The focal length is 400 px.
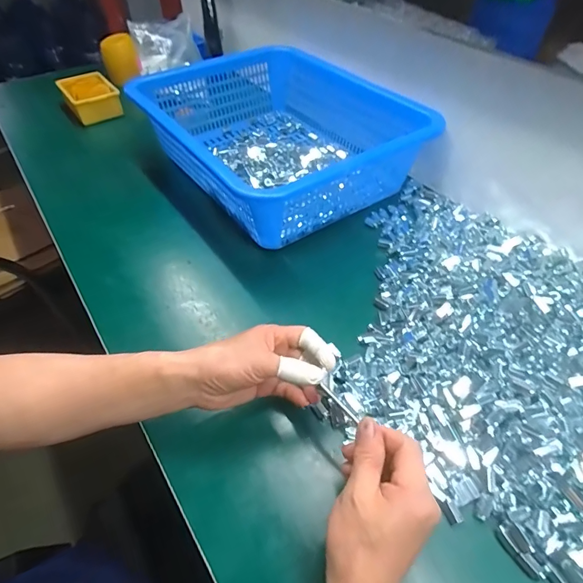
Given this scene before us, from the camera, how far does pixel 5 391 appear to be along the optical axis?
0.343 m

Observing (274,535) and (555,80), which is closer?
(274,535)

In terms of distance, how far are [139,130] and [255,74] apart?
27.8 centimetres

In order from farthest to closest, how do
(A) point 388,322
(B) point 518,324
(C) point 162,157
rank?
(C) point 162,157 > (A) point 388,322 > (B) point 518,324

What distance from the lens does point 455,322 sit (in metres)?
0.455

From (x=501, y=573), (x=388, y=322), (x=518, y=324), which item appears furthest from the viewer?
(x=388, y=322)

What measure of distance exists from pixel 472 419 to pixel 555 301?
17.8 cm

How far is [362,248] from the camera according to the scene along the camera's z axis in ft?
2.187

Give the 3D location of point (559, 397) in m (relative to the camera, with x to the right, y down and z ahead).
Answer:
(0.260, 0.103, 0.389)

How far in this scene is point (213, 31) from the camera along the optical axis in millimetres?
1004

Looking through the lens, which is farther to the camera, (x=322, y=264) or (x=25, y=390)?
(x=322, y=264)

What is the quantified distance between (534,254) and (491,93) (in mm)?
302

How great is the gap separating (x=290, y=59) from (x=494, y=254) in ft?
1.954

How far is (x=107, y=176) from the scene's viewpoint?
821 millimetres

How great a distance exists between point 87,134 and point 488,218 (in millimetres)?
844

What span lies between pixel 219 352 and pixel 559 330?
1.173ft

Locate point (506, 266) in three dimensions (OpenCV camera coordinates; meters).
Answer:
(0.278, -0.032, 0.517)

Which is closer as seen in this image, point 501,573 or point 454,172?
point 501,573

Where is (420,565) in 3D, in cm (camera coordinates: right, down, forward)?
(10.9, 23.3, 34.0)

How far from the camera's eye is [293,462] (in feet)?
1.318

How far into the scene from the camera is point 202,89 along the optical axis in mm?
813

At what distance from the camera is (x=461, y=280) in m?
0.494

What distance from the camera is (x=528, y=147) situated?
1.998 feet
